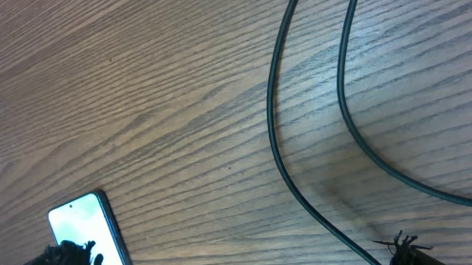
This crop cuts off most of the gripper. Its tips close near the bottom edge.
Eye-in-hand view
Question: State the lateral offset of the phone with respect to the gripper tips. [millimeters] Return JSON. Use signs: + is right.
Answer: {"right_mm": -152}

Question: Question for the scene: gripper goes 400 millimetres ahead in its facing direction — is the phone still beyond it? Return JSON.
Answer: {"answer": false}

